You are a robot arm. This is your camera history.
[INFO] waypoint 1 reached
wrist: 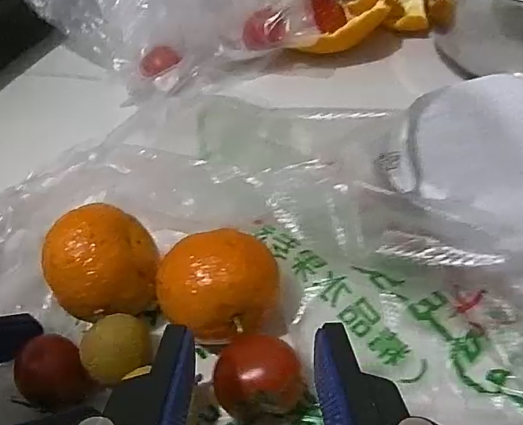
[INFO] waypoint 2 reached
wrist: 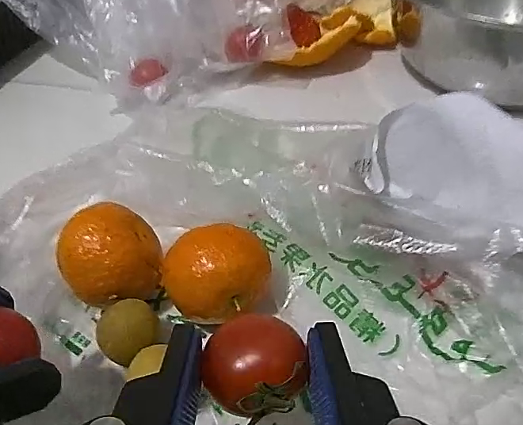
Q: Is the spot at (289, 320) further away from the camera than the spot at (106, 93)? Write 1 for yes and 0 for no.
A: 0
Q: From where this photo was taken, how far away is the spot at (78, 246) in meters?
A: 0.177 metres
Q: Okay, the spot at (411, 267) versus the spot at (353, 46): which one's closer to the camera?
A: The spot at (411, 267)
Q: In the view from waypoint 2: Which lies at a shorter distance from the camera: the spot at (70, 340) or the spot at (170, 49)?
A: The spot at (70, 340)
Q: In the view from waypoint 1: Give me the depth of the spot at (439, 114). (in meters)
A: 0.117 metres
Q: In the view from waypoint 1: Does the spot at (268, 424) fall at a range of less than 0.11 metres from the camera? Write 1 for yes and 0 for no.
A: 0
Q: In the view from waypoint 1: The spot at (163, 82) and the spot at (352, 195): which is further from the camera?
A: The spot at (163, 82)
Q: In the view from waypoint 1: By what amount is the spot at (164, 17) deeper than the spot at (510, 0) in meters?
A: 0.077 metres
